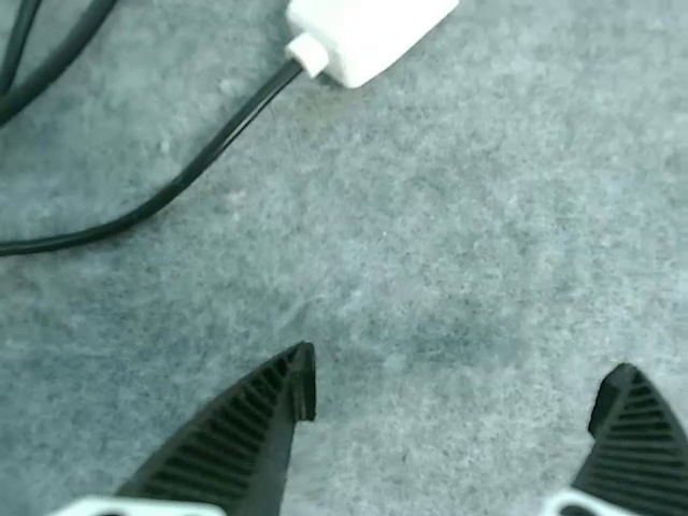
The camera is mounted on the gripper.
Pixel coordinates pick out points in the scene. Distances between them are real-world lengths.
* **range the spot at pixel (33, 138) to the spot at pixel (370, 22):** 0.105 m
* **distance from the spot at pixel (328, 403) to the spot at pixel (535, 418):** 0.060 m
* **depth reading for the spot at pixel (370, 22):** 0.134 m
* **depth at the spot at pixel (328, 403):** 0.139 m
